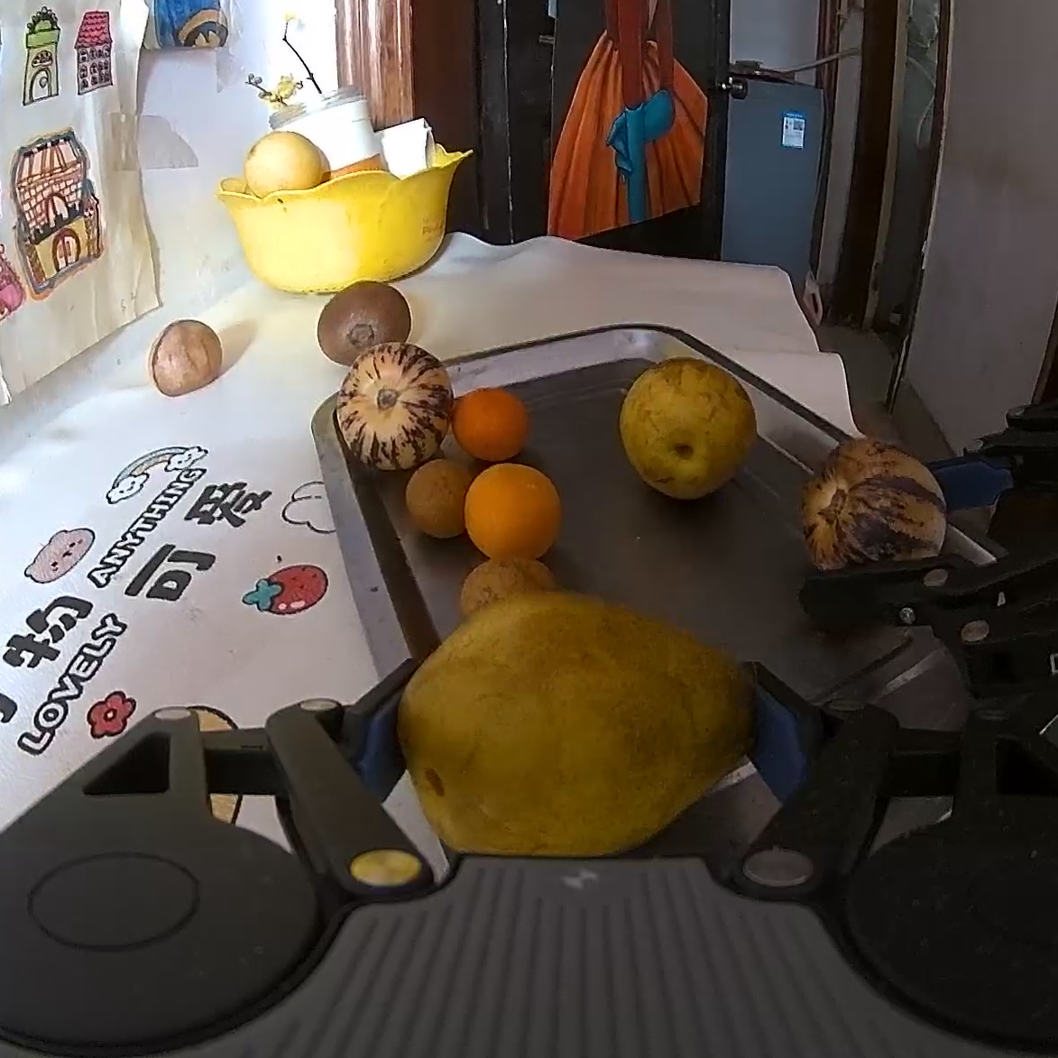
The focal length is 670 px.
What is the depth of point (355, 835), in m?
0.064
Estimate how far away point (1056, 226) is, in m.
0.807
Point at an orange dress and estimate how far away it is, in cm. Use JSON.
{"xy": [632, 63], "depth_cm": 91.5}
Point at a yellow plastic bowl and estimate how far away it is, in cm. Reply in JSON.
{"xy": [367, 225], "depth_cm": 43.4}
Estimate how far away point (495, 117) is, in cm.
72.7
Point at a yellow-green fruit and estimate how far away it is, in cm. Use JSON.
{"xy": [567, 722], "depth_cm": 10.0}
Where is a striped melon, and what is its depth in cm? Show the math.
Location: (392, 405)
Endpoints: (366, 463), (423, 350)
Size in pixels = sqrt((423 - 366)^2 + (463 - 350)^2) = 127 px
True size: about 5.1 cm
Depth = focal length * true size / size in pixels = 670 * 5.1 / 127 = 26.9 cm
